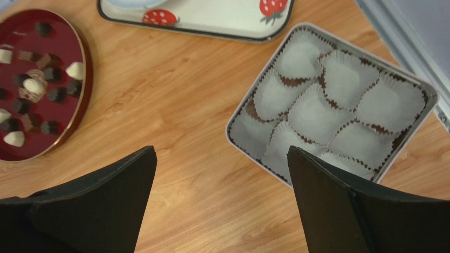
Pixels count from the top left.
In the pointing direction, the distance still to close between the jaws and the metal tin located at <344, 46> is 7.6 inches.
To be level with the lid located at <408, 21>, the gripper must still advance 8.8 inches.
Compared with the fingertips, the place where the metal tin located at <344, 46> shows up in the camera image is higher.
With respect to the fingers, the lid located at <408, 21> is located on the right.
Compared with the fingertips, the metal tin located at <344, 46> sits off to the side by 6.5 inches right.
